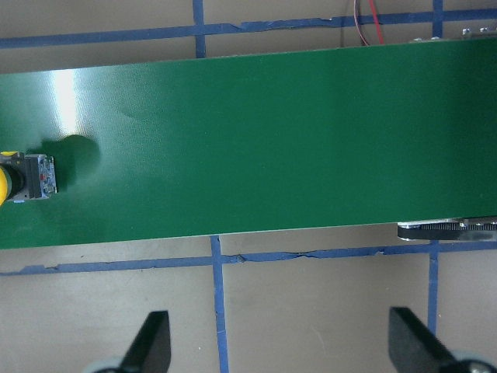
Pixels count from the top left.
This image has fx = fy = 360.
How far ahead, along the approach direction, is the yellow cap at <4, 182> from the gripper fingers?
A. 10.5 cm
B. 16.7 cm

A

Which direction, left or right, aligns the end effector with the yellow cap at <4, 182>?
A. right
B. left

B

